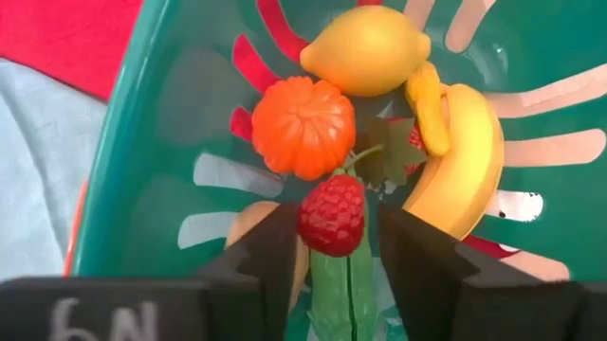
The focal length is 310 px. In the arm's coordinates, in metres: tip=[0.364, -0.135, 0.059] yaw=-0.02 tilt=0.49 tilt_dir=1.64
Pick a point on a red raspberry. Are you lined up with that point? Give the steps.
Red raspberry: at (331, 213)
Going straight down, the gripper lands at: (332, 221)
Offset right in the image: about -0.001 m
Offset up in the image: about 0.003 m
Image right, in the arm's axes = (cos(yaw), sin(yaw)) = (cos(-0.02), sin(-0.02)) = (1.000, -0.020)
Image up, in the arm's axes = (-sin(yaw), cos(yaw)) = (0.020, 1.000)
Move = offset right * image right + offset up * image up = -0.001 * (1.000, -0.020) + 0.003 * (0.020, 1.000) = (-0.001, 0.003) m
New position = tip + move = (0.364, -0.135) + (-0.001, 0.003) = (0.363, -0.132) m
Length of the move = sqrt((-0.001)^2 + 0.003^2) = 0.003 m
Lined up (within 0.02 m)? 0.003 < 0.02, so yes
